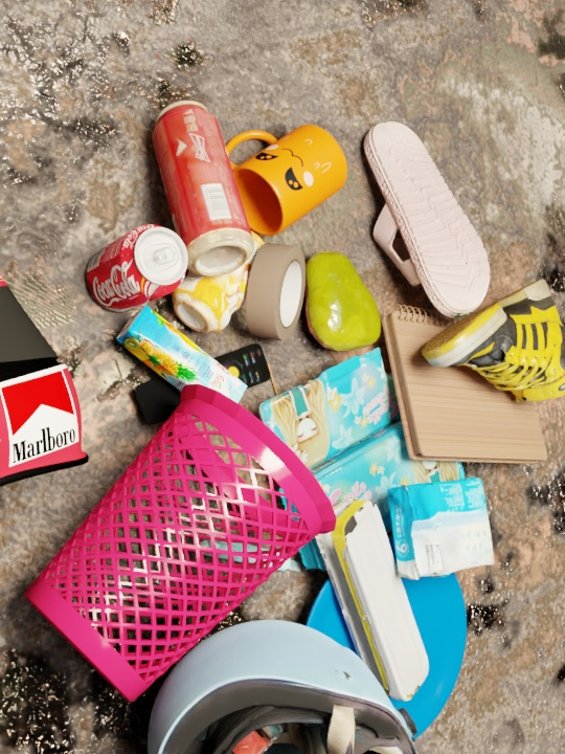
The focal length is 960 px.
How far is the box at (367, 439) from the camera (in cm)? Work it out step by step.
Edges: (260, 405), (464, 475)
Physical span ≈ 22.3 cm
Span in pixels = sqrt((464 - 260)^2 + (475 - 405)^2) = 216 px
Depth = focal length * physical span / span in pixels = 960 * 22.3 / 216 = 99.1 cm
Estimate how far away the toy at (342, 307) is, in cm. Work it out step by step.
Edges: (337, 252), (337, 351)
Physical span ≈ 10.4 cm
Span in pixels = 351 - 252 = 99 px
Depth = focal length * physical span / span in pixels = 960 * 10.4 / 99 = 100.8 cm
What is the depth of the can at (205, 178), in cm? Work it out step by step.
Edges: (173, 103), (227, 274)
Physical span ≈ 16.7 cm
Span in pixels = sqrt((227 - 173)^2 + (274 - 103)^2) = 179 px
Depth = focal length * physical span / span in pixels = 960 * 16.7 / 179 = 89.6 cm
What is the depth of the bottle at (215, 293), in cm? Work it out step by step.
Edges: (172, 296), (244, 296)
Physical span ≈ 7.0 cm
Span in pixels = 244 - 172 = 72 px
Depth = focal length * physical span / span in pixels = 960 * 7.0 / 72 = 93.3 cm
